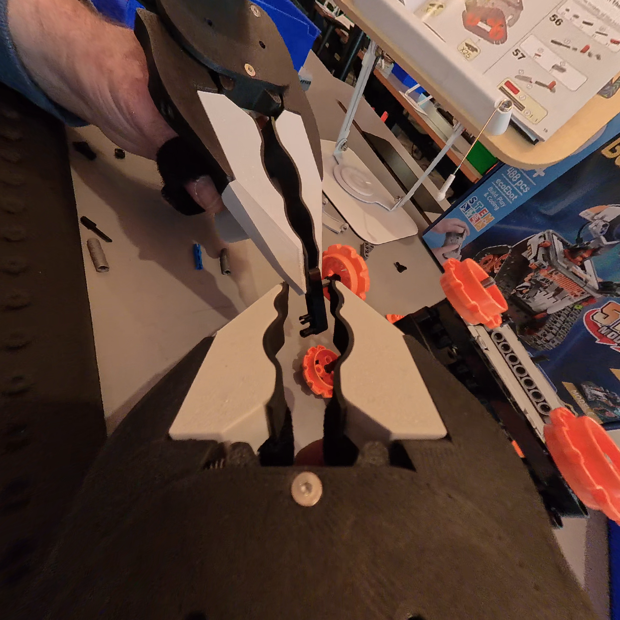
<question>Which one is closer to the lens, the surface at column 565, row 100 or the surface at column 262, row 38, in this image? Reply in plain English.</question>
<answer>The surface at column 262, row 38.</answer>
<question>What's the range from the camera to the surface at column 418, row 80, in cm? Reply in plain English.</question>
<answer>Around 28.2 cm.</answer>
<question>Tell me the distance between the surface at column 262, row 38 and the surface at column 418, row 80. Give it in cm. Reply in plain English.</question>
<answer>About 22.6 cm apart.</answer>
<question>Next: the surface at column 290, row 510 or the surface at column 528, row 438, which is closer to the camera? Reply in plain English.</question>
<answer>The surface at column 290, row 510, by the look of it.</answer>
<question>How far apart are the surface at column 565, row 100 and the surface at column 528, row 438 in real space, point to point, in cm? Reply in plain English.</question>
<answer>About 32.6 cm apart.</answer>
